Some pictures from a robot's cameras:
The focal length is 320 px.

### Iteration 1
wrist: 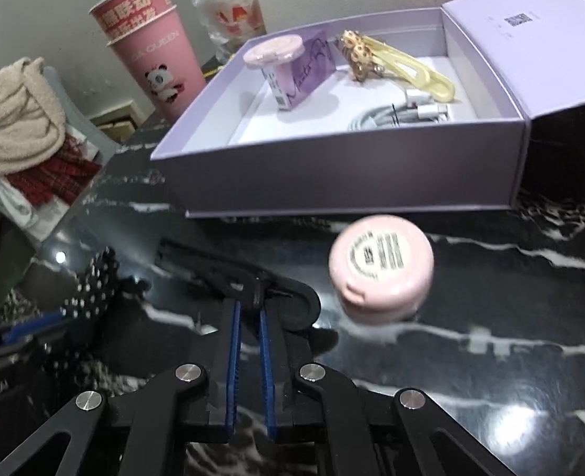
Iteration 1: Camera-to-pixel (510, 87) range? ~5.0 in
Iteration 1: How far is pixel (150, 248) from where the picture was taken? ~8.8 in

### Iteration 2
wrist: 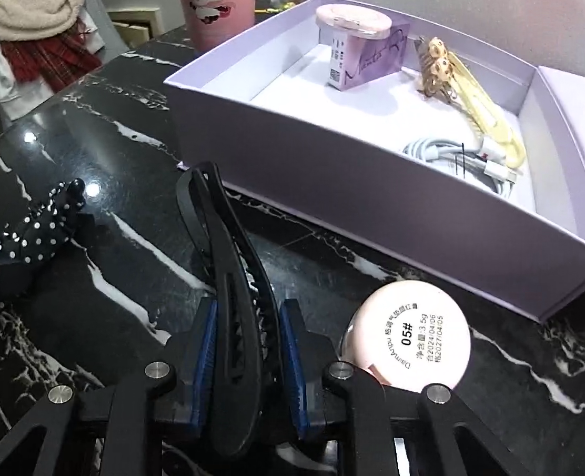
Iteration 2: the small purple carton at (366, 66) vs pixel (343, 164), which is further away the small purple carton at (366, 66)
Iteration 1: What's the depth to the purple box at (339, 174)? ~6.5 in
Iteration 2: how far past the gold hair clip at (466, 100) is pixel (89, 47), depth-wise ~15.6 in
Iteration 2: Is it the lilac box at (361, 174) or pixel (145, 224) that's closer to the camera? the lilac box at (361, 174)
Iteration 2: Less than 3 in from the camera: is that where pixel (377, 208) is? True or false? false
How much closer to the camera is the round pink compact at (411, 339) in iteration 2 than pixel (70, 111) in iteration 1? 25.0 in
